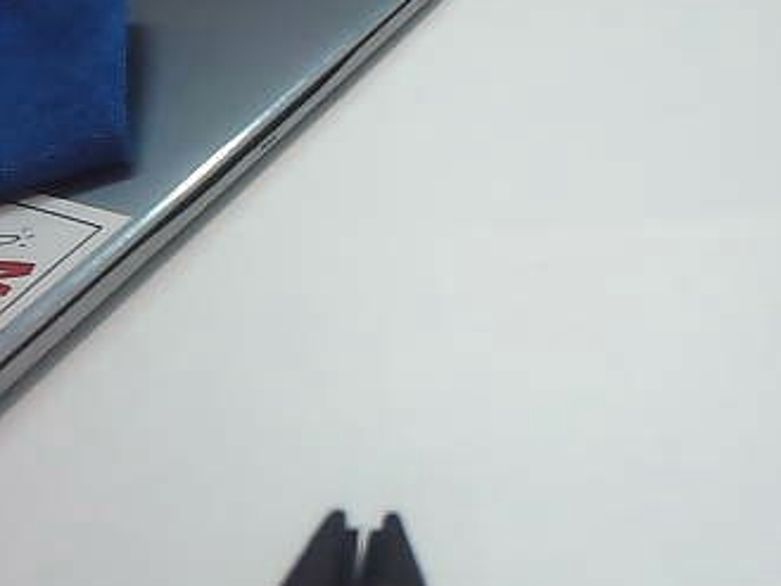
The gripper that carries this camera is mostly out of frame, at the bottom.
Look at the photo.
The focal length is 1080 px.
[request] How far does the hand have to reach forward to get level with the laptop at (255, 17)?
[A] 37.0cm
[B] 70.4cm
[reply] A
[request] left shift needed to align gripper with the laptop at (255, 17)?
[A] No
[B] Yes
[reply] B
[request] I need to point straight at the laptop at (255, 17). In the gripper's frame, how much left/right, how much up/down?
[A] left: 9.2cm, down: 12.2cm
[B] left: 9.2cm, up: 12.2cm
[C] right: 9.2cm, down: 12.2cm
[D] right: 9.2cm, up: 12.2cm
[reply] A
